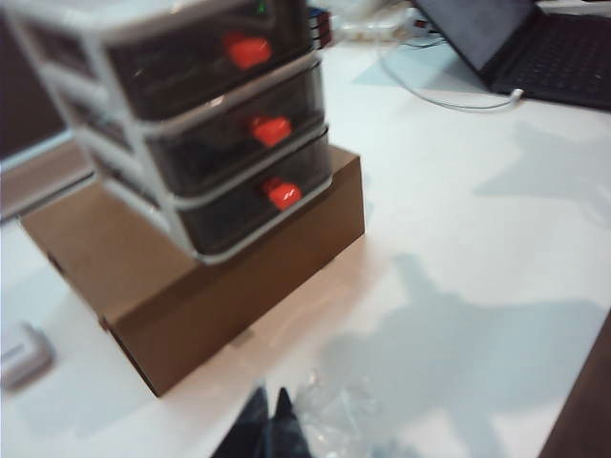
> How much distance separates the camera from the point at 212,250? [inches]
Approximately 11.4 in.
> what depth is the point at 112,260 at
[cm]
Approximately 30.7 cm.
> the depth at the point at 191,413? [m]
Approximately 0.311 m.
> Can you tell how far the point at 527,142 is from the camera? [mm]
Approximately 516 mm.
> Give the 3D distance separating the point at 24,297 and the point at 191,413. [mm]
Approximately 229 mm.
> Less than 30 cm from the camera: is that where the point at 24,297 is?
Nope.
